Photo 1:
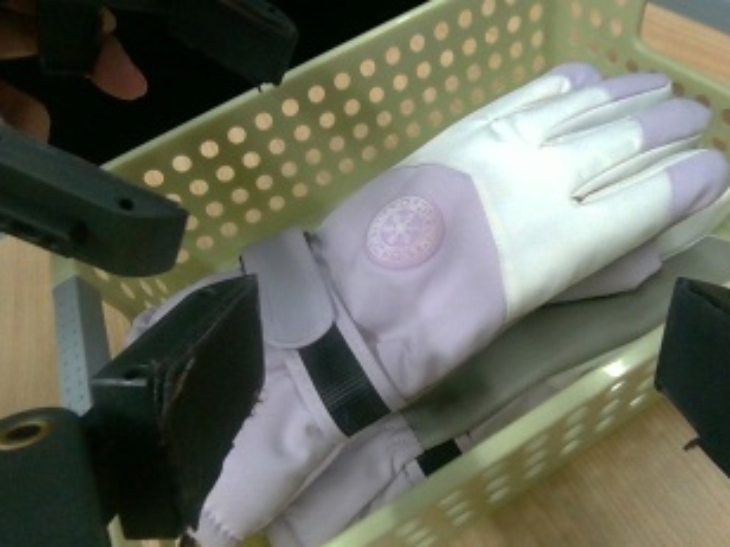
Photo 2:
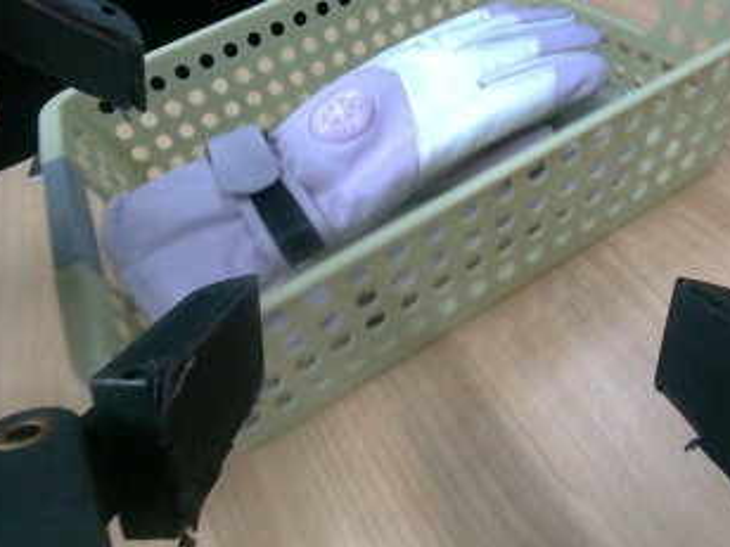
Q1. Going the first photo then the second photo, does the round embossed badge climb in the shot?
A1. yes

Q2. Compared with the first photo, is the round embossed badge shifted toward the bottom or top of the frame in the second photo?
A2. top

